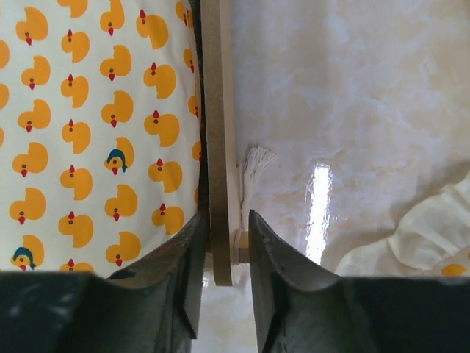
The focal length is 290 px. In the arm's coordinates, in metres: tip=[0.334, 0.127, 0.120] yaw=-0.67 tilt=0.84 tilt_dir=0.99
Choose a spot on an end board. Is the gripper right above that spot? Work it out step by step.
End board: at (217, 110)
Where the gripper would land: (227, 218)
Gap right in the picture ≈ -0.003 m
Gap up in the picture ≈ 0.052 m
Picture right, in the arm's axes = (cos(yaw), sin(yaw)) = (cos(-0.67), sin(-0.67)) = (0.784, -0.621)
Picture up, in the arm's axes = (-sin(yaw), cos(yaw)) = (0.621, 0.784)
Move = gap right × picture right + gap up × picture up = -0.003 × (0.784, -0.621) + 0.052 × (0.621, 0.784) = (0.030, 0.043) m
Goal = tip + move = (0.334, 0.127) + (0.030, 0.043) = (0.364, 0.170) m
Distance to move = √(0.030² + 0.043²) = 0.052 m
Lined up (within 0.02 m)? 0.052 ≥ 0.02, so no
